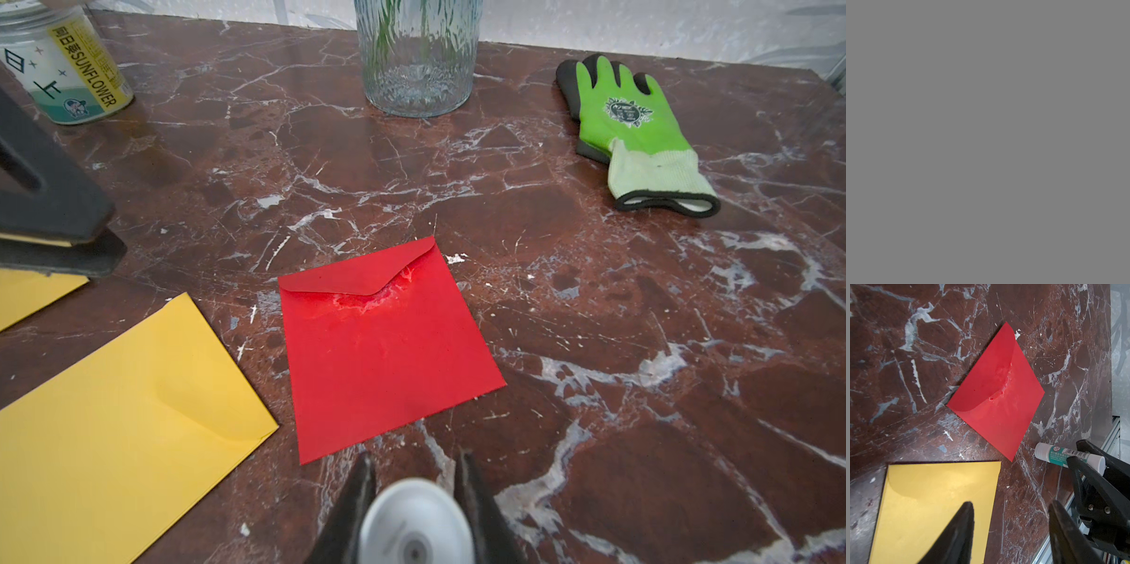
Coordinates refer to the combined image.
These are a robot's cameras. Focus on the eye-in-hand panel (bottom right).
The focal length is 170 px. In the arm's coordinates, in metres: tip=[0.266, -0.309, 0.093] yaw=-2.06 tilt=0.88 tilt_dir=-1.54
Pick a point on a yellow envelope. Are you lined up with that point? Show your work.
Yellow envelope: pixel (935, 498)
Where the gripper would land if lowered vertically: (948, 471)
Gap right in the image ≈ -0.012 m
Gap up in the image ≈ -0.020 m
Image right, in the arm's axes = (cos(yaw), sin(yaw)) = (cos(-2.06), sin(-2.06)) = (-0.470, -0.883)
Image up, in the arm's axes = (-sin(yaw), cos(yaw)) = (0.883, -0.470)
Move = gap right × image right + gap up × image up = -0.012 × (-0.470, -0.883) + (-0.020) × (0.883, -0.470) = (-0.012, 0.020) m
New position = tip + move = (0.266, -0.309) + (-0.012, 0.020) = (0.254, -0.289) m
Distance to move = √((-0.012)² + 0.020²) = 0.023 m
Lined up (within 0.02 m)? 0.023 ≥ 0.02, so no
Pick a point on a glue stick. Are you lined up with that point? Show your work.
Glue stick: pixel (1054, 452)
Where the gripper would land if lowered vertically: (948, 471)
Gap right in the image ≈ 0.134 m
Gap up in the image ≈ -0.007 m, after correcting for the viewing angle (in raw pixels, the point is above the landing spot)
Image right, in the arm's axes = (cos(yaw), sin(yaw)) = (cos(-2.06), sin(-2.06)) = (-0.470, -0.883)
Image up, in the arm's axes = (-sin(yaw), cos(yaw)) = (0.883, -0.470)
Move = gap right × image right + gap up × image up = 0.134 × (-0.470, -0.883) + (-0.007) × (0.883, -0.470) = (-0.069, -0.115) m
New position = tip + move = (0.266, -0.309) + (-0.069, -0.115) = (0.197, -0.424) m
Distance to move = √((-0.069)² + (-0.115)²) = 0.134 m
Lined up (within 0.02 m)? 0.134 ≥ 0.02, so no
